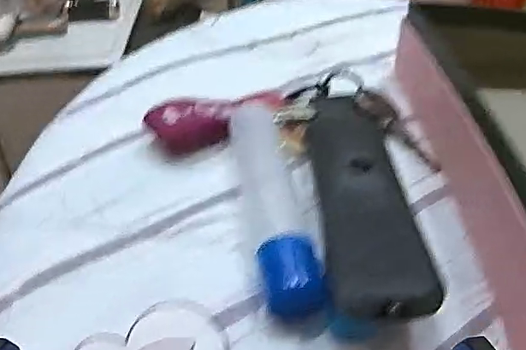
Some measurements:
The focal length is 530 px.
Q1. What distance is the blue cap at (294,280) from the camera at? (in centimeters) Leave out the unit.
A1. 20.7

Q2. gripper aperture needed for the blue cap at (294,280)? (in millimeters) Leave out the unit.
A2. 25

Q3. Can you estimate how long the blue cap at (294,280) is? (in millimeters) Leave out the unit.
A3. 35

